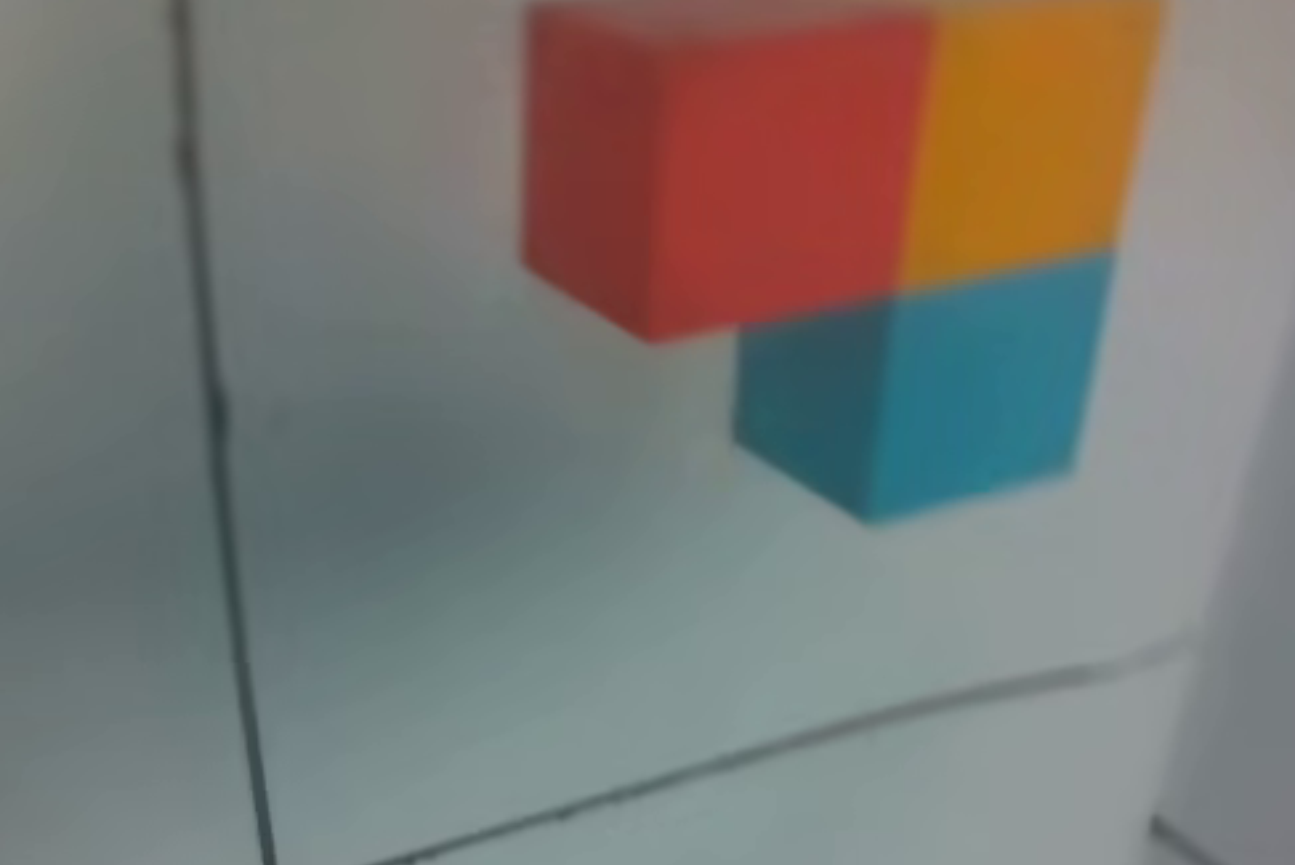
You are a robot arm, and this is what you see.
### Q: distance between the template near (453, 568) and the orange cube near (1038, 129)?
~105 millimetres

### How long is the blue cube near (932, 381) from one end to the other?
~55 millimetres

